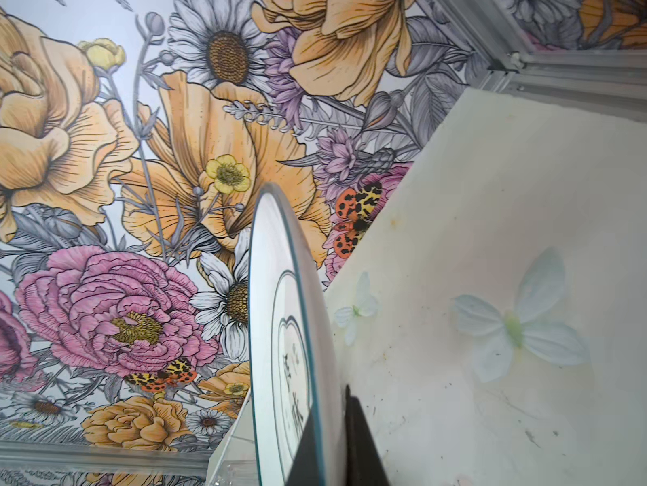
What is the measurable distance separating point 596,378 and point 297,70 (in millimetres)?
428

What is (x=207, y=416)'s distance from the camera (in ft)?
2.480

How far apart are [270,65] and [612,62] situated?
383mm

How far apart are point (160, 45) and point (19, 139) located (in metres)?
0.226

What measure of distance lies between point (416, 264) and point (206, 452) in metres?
0.925

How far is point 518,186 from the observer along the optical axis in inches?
10.47

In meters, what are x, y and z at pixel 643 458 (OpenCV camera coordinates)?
(0.179, 0.111, 0.136)

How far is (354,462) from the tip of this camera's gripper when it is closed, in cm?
3.1

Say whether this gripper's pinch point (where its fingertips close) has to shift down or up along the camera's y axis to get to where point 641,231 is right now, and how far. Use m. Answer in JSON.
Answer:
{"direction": "up", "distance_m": 0.063}

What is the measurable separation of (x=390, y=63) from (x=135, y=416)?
3.091 feet

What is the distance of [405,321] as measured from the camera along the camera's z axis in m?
0.330

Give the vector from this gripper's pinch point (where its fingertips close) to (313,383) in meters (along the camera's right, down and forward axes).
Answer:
(-0.006, -0.020, -0.021)

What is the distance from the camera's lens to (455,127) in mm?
383

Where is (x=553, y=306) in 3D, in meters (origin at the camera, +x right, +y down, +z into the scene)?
(0.180, 0.046, 0.201)

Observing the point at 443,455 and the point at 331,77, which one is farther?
the point at 331,77

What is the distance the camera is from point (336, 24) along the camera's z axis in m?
0.363

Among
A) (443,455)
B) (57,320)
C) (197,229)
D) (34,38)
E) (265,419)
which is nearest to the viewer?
(265,419)

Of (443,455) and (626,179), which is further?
(443,455)

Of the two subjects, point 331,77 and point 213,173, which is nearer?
point 331,77

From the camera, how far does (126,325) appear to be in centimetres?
56.2

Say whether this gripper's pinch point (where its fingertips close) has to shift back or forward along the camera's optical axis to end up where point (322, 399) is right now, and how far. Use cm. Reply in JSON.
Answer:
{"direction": "back", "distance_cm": 2.1}

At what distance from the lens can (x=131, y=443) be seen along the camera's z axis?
77.3 cm

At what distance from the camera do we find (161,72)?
14.46 inches

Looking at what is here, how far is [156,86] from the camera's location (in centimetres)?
37.4

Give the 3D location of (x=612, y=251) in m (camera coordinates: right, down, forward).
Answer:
(0.206, 0.005, 0.183)

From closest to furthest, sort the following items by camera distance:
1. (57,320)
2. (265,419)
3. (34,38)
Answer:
(265,419) → (34,38) → (57,320)

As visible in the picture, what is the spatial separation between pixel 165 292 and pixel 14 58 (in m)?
0.350
